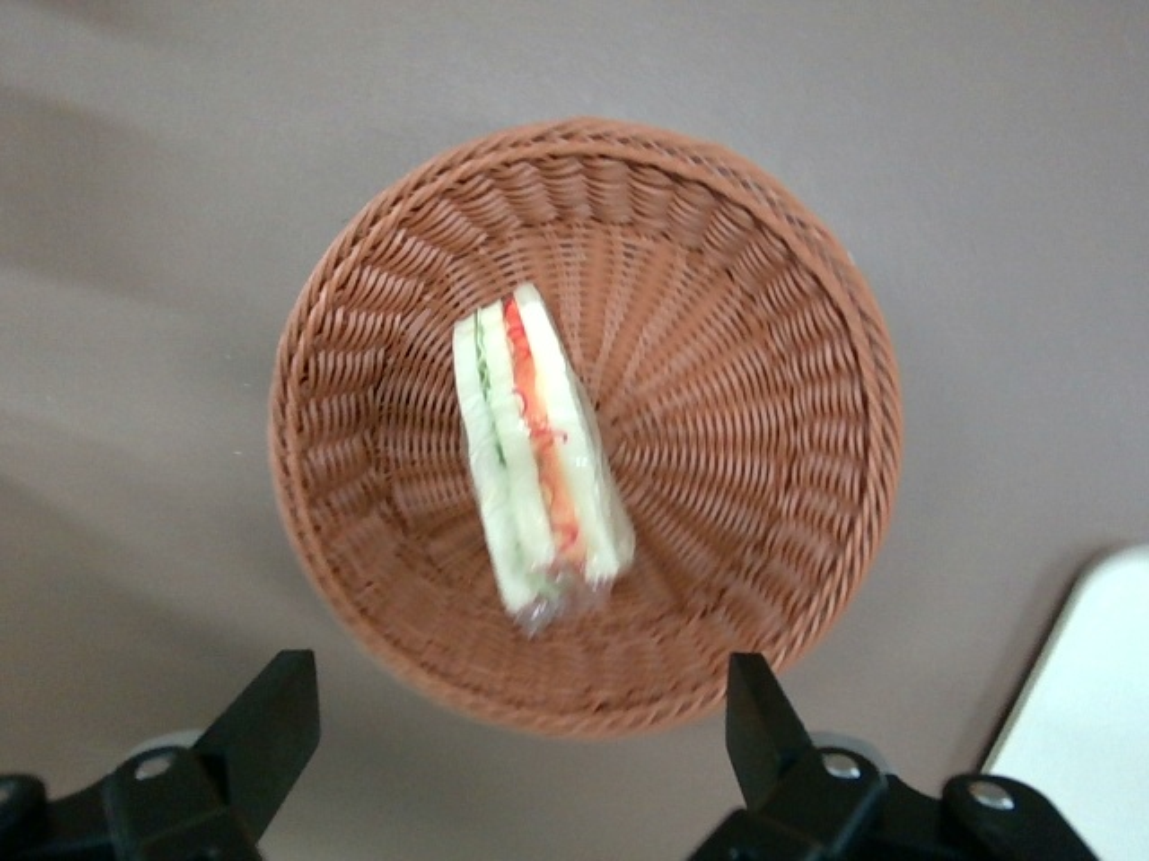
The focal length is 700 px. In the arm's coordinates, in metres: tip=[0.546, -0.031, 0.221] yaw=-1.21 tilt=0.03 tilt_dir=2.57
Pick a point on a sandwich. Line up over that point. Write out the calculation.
Sandwich: at (532, 460)
Where the gripper would land: (552, 528)
Gap right in the image ≈ -0.009 m
Gap up in the image ≈ 0.022 m
Image right, in the arm's axes = (cos(yaw), sin(yaw)) = (cos(-1.21), sin(-1.21)) = (0.353, -0.936)
Image up, in the arm's axes = (-sin(yaw), cos(yaw)) = (0.936, 0.353)
Move = gap right * image right + gap up * image up = -0.009 * (0.353, -0.936) + 0.022 * (0.936, 0.353) = (0.017, 0.016) m
New position = tip + move = (0.546, -0.031) + (0.017, 0.016) = (0.563, -0.015) m
Length of the move = sqrt(0.017^2 + 0.016^2) = 0.023 m
Lined up before moving (within 0.02 m)? 0.023 >= 0.02, so no
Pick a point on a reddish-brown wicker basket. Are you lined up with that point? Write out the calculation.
Reddish-brown wicker basket: at (754, 357)
Where the gripper would land: (552, 528)
Gap right in the image ≈ 0.098 m
Gap up in the image ≈ 0.057 m
Image right, in the arm's axes = (cos(yaw), sin(yaw)) = (cos(-1.21), sin(-1.21)) = (0.353, -0.936)
Image up, in the arm's axes = (-sin(yaw), cos(yaw)) = (0.936, 0.353)
Move = gap right * image right + gap up * image up = 0.098 * (0.353, -0.936) + 0.057 * (0.936, 0.353) = (0.088, -0.072) m
New position = tip + move = (0.546, -0.031) + (0.088, -0.072) = (0.634, -0.103) m
Length of the move = sqrt(0.088^2 + (-0.072)^2) = 0.114 m
Lined up (within 0.02 m)? 0.114 >= 0.02, so no
